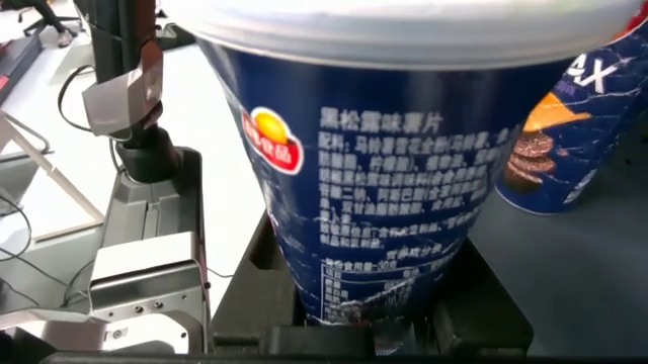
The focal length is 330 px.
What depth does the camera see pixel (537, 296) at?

0.224 m.

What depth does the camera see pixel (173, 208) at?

0.515 m.

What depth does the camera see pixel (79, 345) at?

0.359 m.

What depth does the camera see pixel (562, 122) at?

0.215 m.

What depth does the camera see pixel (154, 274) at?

0.443 m.

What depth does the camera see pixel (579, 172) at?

0.232 m.

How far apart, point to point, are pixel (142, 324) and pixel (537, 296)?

0.420 m.

